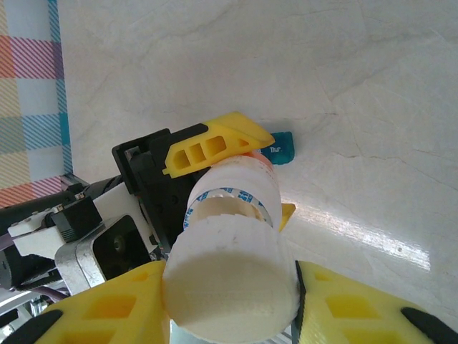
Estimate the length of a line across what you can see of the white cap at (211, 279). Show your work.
True size ≈ 3.7 cm
Opposite edges: (164, 283), (296, 274)
Size in the image = √((296 - 164)² + (283 - 274)²) = 132 px
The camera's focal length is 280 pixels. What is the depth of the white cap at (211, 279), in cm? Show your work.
Depth = focal length · true size / size in the image = 280 · 3.7 / 132 = 7.8 cm
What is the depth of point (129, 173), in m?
0.189
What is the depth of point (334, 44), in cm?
31.0
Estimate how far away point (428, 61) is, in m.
0.267
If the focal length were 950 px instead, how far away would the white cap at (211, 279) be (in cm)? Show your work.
Depth = focal length · true size / size in the image = 950 · 3.7 / 132 = 26.6 cm
